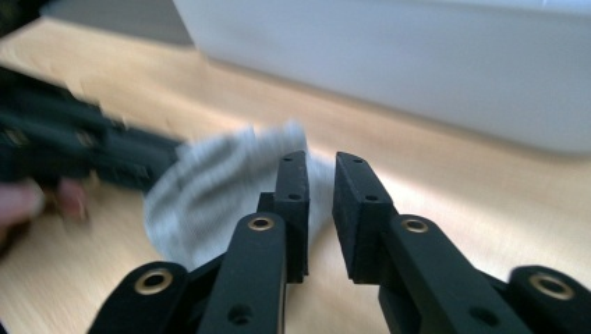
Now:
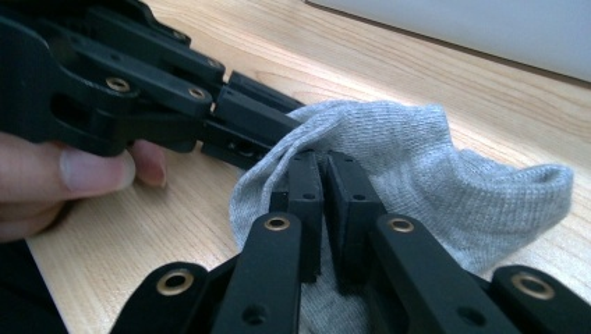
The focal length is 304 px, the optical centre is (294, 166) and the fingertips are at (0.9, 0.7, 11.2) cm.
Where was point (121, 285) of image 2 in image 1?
[56, 299]
